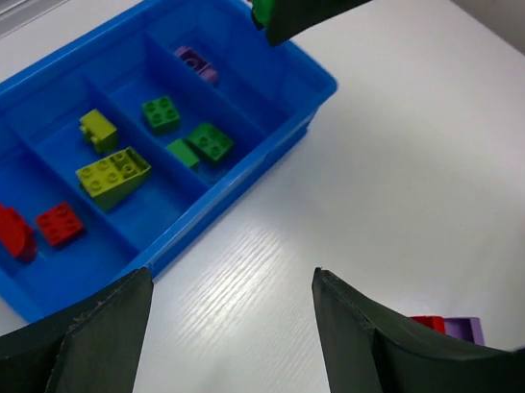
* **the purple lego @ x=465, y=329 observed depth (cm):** 34.7
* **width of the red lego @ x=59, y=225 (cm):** 3.2
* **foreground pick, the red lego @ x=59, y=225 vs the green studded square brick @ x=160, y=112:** red lego
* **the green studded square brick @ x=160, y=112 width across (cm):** 3.3
